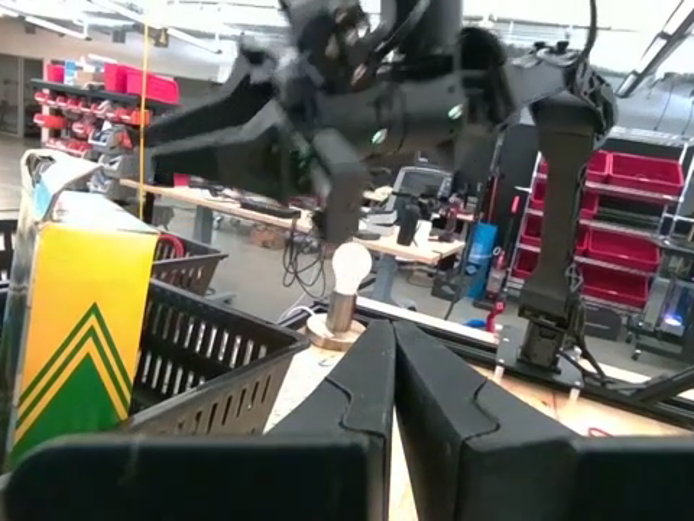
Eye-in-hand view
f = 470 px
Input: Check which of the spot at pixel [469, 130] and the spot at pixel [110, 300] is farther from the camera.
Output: The spot at pixel [469, 130]
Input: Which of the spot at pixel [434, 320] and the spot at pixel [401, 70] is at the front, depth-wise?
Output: The spot at pixel [401, 70]
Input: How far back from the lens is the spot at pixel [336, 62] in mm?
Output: Approximately 257 mm
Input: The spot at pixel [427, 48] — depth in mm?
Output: Approximately 299 mm
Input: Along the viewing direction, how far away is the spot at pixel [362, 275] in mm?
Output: Approximately 697 mm
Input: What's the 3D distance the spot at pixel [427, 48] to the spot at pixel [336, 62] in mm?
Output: Approximately 76 mm
